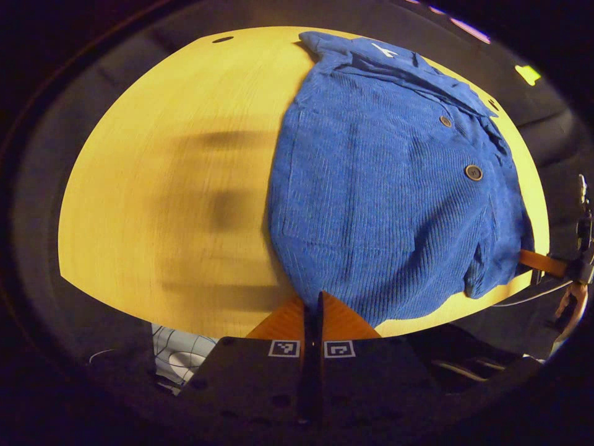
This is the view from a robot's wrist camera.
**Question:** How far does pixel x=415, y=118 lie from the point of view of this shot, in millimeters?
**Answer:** 183

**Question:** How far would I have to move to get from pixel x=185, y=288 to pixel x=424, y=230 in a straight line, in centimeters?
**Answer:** 23.0

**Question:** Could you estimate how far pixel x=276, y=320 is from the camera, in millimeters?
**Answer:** 101

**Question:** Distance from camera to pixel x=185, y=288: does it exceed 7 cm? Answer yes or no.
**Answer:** yes

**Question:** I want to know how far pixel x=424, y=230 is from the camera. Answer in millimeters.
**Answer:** 155

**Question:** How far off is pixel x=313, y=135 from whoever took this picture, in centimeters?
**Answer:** 17.2

